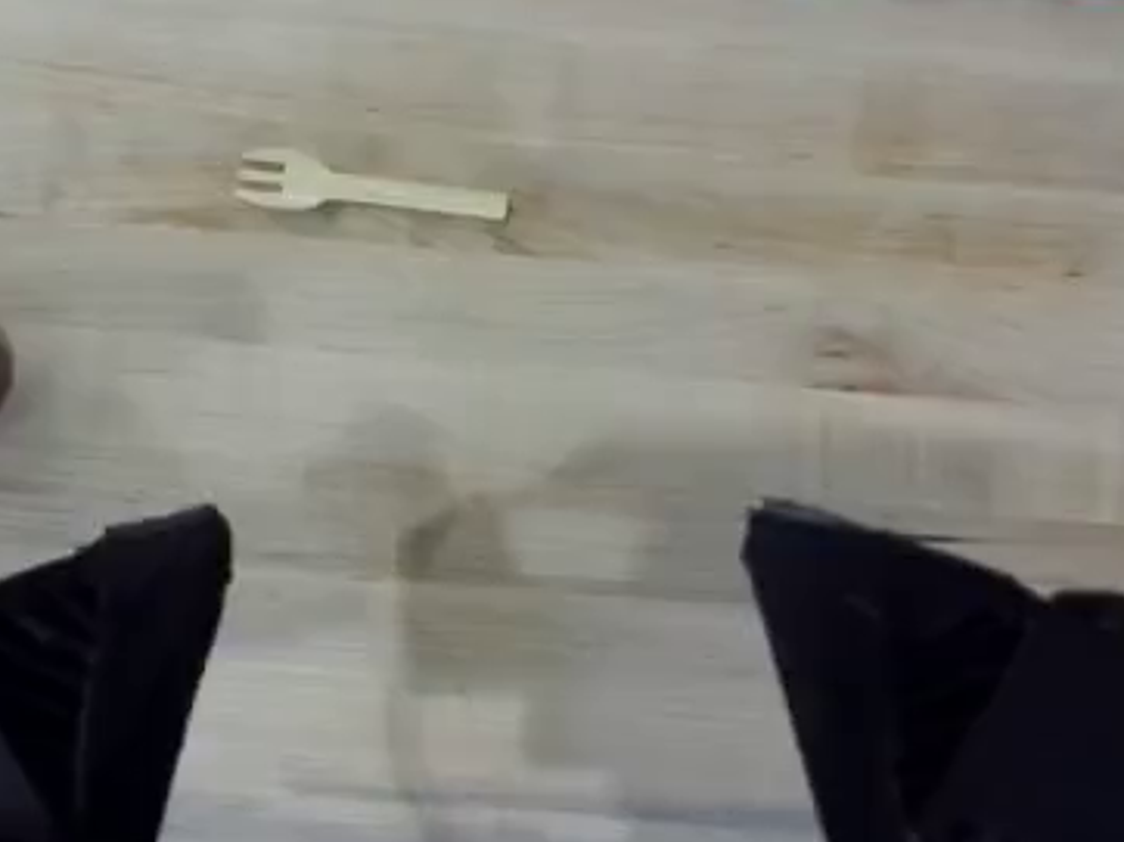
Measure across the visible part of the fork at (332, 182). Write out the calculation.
Physical span ≈ 9.2 cm
Edges: (238, 178), (458, 188)
Apparent span = sqrt((458 - 238)^2 + (188 - 178)^2) = 220 px
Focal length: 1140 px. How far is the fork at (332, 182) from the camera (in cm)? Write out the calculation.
Distance = focal length * physical span / apparent span = 1140 * 9.2 / 220 = 47.7 cm
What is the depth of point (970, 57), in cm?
48.4
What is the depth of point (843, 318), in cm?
47.6
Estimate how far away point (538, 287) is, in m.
0.476
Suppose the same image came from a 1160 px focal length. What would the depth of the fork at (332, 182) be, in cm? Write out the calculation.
Distance = focal length * physical span / apparent span = 1160 * 9.2 / 220 = 48.5 cm
